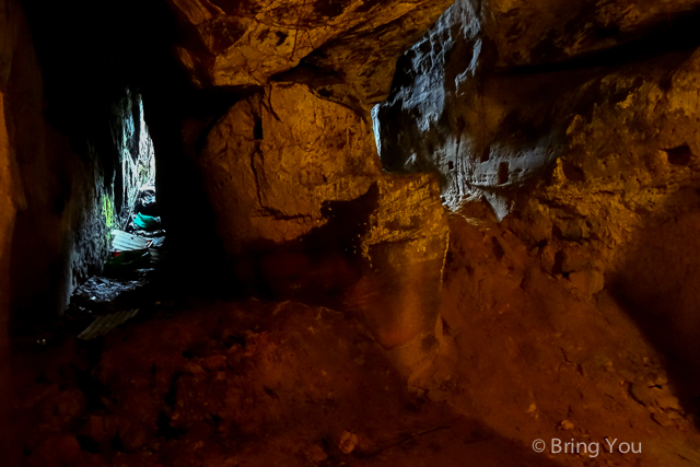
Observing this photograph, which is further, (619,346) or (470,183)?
(470,183)

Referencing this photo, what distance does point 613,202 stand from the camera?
402 cm

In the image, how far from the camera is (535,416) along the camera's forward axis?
10.9 feet

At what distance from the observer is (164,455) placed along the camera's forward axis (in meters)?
2.38

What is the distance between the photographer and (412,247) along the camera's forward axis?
359 cm

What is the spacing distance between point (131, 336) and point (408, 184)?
8.44 feet

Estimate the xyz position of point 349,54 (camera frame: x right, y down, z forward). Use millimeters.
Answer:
(-5, -1676, 3701)

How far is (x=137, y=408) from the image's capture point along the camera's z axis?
258 cm

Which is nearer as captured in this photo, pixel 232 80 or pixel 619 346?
pixel 232 80

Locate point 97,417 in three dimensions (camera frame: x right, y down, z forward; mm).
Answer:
(-1536, 1120, 2414)

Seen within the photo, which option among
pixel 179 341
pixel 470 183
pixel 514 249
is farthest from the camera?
pixel 470 183

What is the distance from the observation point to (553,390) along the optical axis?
11.6 ft

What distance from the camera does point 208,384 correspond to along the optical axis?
2.79 metres

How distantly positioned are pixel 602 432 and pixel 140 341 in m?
3.66

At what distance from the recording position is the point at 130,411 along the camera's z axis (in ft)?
8.36

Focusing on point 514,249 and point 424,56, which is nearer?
point 514,249

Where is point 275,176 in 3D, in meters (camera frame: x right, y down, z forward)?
(-0.64, -0.49, 3.38)

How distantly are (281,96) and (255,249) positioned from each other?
133 centimetres

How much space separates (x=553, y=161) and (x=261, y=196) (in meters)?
3.11

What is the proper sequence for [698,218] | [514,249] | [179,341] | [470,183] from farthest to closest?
1. [470,183]
2. [514,249]
3. [698,218]
4. [179,341]

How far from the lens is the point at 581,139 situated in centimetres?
409

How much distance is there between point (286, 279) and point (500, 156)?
3136 millimetres

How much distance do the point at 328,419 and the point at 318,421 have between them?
0.27 feet
